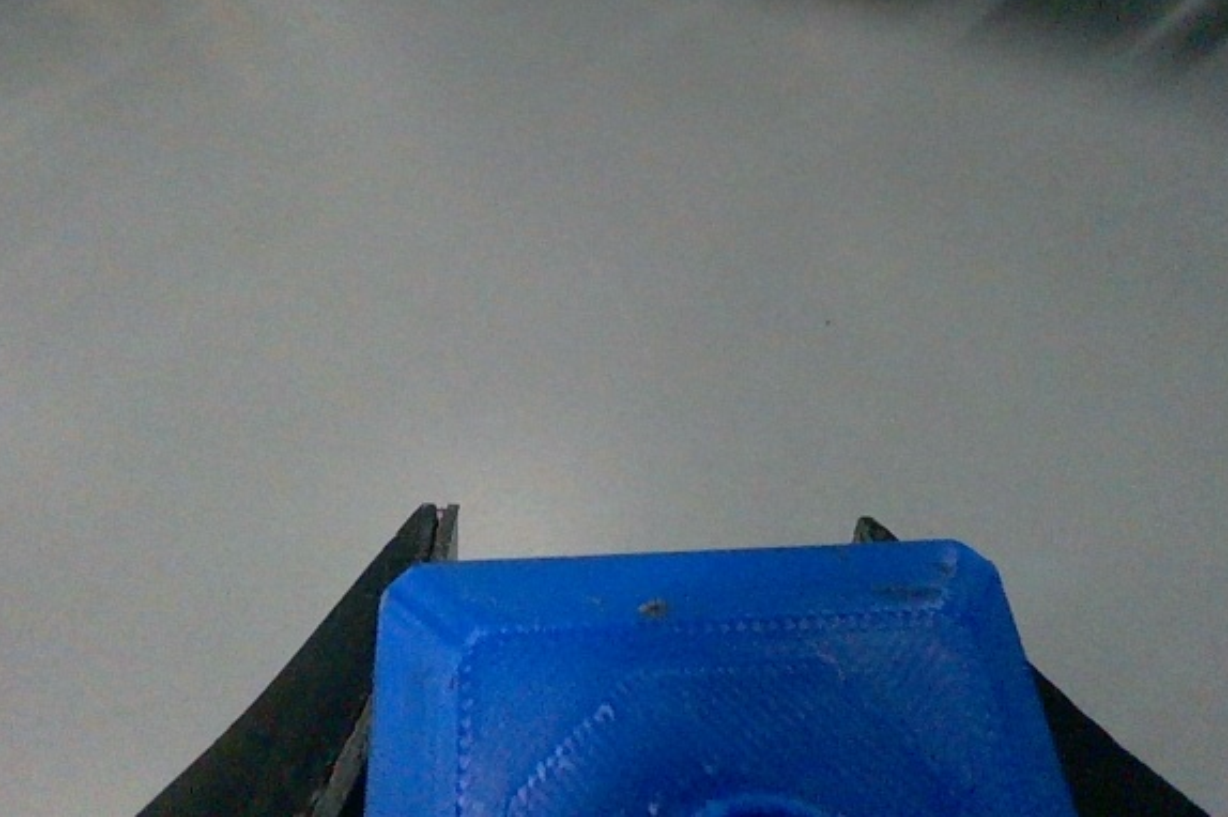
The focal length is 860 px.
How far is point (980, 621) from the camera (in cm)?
6.4
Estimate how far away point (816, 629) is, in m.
0.06
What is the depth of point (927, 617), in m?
0.07
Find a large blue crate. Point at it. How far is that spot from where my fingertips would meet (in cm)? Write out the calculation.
Where the fingertips would meet: pixel (658, 517), depth ≈ 10.0 cm
Large blue crate: pixel (818, 679), depth ≈ 6.1 cm
Ahead = object depth - fingertip depth = 6.1 - 10.0 = -3.9 cm
Right of the fingertips ≈ 0.8 cm
Down from the fingertips ≈ 0.3 cm
Distance = √(ahead² + right² + down²) = √((-3.9)² + 0.8² + 0.3²) = 4.0 cm
